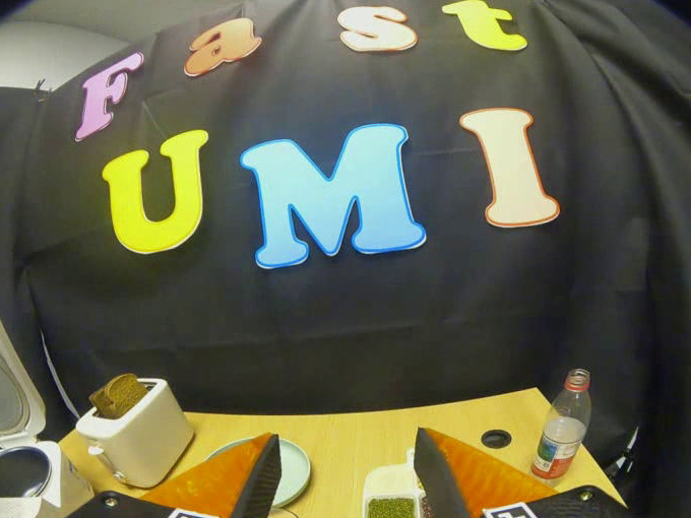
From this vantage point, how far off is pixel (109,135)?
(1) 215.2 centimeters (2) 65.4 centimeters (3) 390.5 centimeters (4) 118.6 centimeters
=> (2) 65.4 centimeters
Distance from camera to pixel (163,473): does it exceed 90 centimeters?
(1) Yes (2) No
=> (2) No
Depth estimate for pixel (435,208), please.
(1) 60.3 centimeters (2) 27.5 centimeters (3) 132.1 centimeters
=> (1) 60.3 centimeters
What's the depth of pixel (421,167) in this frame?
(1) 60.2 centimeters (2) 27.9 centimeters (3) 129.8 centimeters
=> (1) 60.2 centimeters
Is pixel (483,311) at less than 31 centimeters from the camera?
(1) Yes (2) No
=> (2) No
